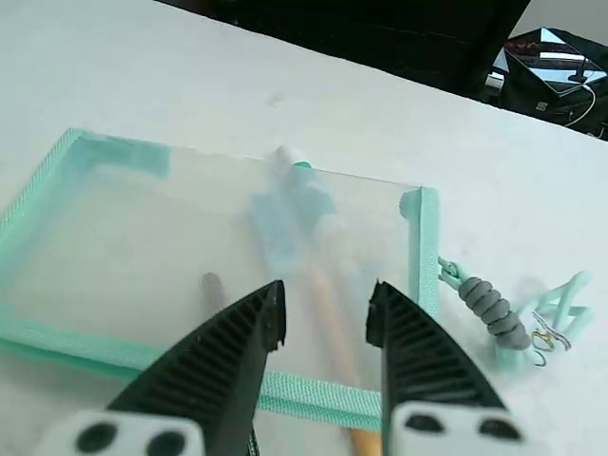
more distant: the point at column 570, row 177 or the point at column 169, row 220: point at column 570, row 177
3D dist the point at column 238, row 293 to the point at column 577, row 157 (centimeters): 36.4
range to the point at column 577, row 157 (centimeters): 42.0
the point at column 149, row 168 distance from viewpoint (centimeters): 29.6
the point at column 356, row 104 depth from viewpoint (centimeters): 40.8
